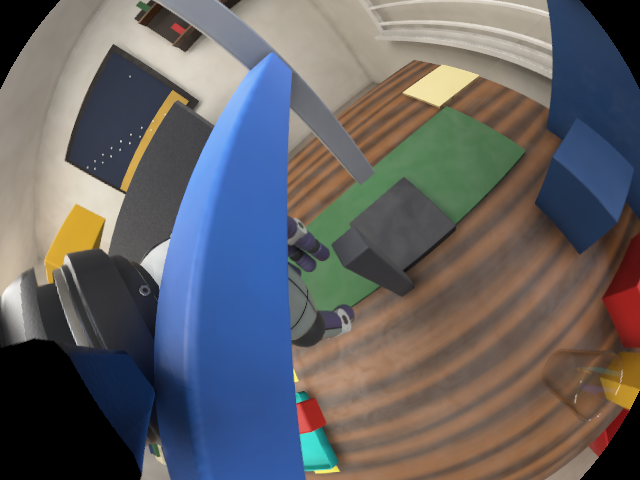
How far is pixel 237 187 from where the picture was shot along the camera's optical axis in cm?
4.1

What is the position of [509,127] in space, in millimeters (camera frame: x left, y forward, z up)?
(-358, 248, 213)

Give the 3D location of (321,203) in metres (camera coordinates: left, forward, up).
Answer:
(-0.003, 0.462, 0.080)

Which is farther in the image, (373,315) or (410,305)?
(373,315)

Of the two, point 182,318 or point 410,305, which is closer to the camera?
point 182,318

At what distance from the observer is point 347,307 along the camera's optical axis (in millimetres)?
150

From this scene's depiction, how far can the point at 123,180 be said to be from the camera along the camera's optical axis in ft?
4.81

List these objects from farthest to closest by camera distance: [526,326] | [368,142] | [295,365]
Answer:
[368,142], [295,365], [526,326]

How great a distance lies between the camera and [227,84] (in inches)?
55.78

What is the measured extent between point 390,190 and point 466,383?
0.32m

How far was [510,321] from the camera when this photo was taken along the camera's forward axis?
0.600 feet

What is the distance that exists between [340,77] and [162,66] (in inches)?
67.33

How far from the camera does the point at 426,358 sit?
0.770 ft

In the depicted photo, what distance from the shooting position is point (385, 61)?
131.7 cm

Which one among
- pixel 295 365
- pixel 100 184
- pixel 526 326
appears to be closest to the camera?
pixel 526 326

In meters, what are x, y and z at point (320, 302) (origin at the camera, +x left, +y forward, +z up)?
(-0.001, 0.358, -0.108)

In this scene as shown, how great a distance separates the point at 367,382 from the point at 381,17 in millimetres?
1831

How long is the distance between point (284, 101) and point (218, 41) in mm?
78

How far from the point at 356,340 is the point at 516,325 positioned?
240mm

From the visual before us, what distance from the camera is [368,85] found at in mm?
1859

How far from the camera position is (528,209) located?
206mm

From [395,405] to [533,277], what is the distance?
0.26 metres

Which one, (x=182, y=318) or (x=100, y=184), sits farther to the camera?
(x=100, y=184)
